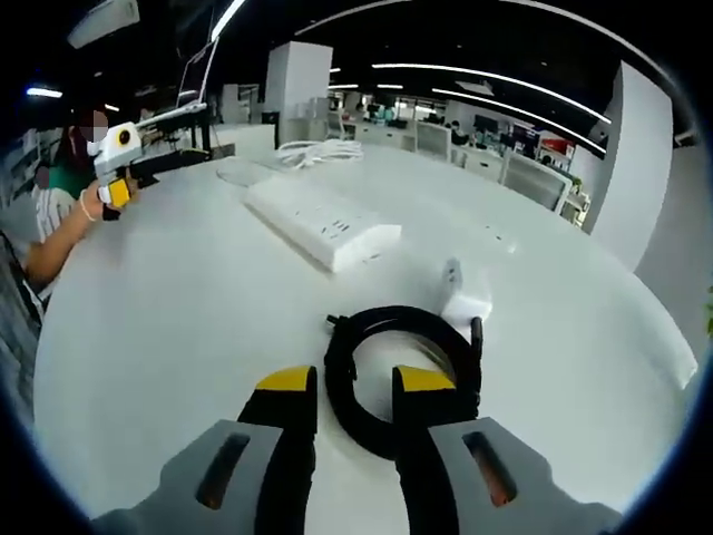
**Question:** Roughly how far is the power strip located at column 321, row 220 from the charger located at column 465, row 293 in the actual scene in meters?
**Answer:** 0.144 m

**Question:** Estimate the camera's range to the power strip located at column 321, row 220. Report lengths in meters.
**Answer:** 0.220 m

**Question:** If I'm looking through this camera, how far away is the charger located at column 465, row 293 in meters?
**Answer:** 0.143 m

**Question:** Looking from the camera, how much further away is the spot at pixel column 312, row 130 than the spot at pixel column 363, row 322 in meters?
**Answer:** 3.284 m

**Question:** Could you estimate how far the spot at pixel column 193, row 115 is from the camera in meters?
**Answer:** 0.534 m

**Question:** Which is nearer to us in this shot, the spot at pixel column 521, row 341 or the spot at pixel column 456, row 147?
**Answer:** the spot at pixel column 521, row 341

